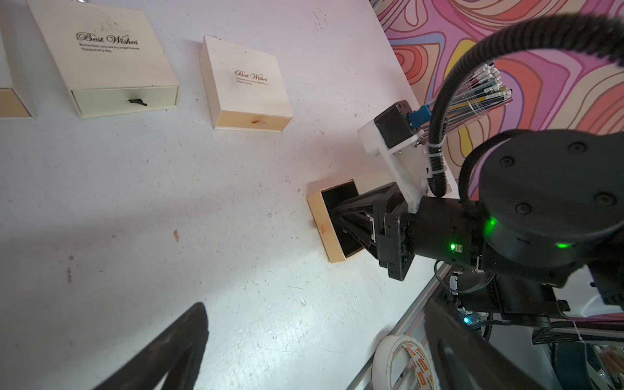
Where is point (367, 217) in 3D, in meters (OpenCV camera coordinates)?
(0.065, 0.029, 0.263)

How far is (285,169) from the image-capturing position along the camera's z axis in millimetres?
293

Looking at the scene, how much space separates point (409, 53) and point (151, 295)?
2.671 ft

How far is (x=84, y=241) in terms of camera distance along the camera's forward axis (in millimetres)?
166

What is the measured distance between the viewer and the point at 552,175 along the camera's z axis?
0.380 feet

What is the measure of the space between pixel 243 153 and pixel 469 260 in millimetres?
254

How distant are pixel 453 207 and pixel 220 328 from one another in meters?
0.234

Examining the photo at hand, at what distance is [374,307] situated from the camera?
0.305m

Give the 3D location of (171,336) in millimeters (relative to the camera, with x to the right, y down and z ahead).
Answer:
(-49, 47, 75)

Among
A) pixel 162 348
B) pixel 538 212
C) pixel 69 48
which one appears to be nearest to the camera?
pixel 162 348

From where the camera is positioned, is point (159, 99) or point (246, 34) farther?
point (246, 34)

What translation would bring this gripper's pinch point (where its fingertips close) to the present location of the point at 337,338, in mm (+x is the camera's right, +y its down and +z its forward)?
(29, 112, 163)

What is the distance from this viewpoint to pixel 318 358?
0.238 metres

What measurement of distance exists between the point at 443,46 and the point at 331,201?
61.1 centimetres

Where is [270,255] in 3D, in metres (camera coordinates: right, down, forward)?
(-0.047, 0.067, 0.244)

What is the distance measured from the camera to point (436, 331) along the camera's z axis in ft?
0.277

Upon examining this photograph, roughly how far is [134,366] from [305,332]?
0.204m

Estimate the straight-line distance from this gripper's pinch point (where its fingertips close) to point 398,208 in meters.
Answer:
0.141

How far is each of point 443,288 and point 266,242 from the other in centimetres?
35.0

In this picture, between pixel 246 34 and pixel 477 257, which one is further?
pixel 246 34

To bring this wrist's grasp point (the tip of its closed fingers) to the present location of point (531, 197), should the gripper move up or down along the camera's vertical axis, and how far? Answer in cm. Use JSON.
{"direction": "up", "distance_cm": 4.7}

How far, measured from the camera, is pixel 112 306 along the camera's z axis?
163 mm

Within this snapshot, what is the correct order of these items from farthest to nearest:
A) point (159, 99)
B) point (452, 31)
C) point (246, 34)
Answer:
point (452, 31) → point (246, 34) → point (159, 99)

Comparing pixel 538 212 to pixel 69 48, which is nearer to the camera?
pixel 538 212

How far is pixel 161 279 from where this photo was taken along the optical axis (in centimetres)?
18.5

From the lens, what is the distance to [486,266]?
0.184 m

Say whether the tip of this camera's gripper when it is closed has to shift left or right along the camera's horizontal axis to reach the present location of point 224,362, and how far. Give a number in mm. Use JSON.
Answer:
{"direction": "left", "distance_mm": 78}
